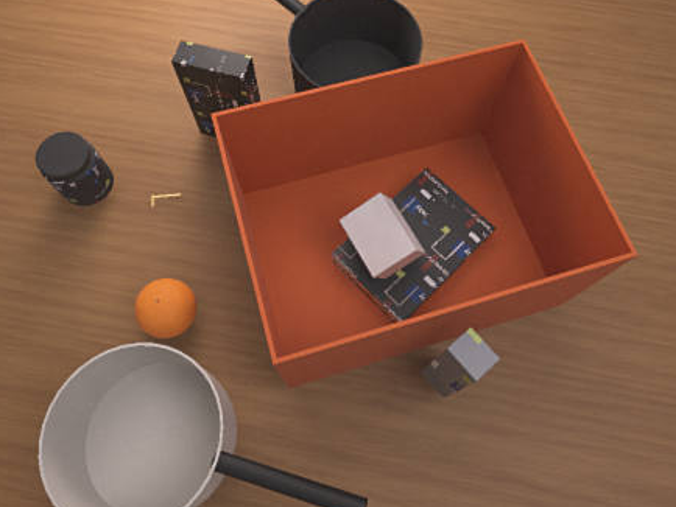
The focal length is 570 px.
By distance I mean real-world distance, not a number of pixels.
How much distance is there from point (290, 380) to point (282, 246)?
0.213 m

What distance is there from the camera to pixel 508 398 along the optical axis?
77.0 cm

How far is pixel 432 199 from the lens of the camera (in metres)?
0.830

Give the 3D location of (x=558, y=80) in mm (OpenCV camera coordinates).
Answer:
(373, -294, 939)

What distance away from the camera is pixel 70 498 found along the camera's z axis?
2.150 feet

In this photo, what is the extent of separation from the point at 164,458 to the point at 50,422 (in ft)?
0.492

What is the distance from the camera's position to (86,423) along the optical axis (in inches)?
29.26

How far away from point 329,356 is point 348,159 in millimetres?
344

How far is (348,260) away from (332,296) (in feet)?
0.186

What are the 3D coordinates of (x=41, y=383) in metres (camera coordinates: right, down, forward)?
(-0.394, 0.172, 0.772)

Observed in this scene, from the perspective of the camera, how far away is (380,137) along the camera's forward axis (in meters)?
0.819

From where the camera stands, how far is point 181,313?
2.435ft

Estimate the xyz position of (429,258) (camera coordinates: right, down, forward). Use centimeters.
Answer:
(12.9, 0.7, 80.0)

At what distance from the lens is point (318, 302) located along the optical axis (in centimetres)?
80.8

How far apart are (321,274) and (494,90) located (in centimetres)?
35.9

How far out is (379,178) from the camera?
2.862 feet

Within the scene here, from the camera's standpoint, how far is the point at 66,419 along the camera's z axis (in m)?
0.689
